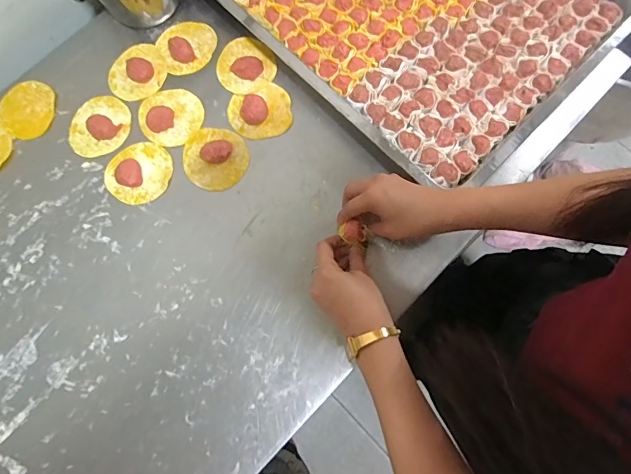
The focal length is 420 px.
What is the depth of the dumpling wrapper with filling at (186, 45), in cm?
59.3
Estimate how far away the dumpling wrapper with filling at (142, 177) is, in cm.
54.2
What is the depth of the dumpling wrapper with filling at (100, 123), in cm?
56.7
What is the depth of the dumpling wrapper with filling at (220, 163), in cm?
54.4
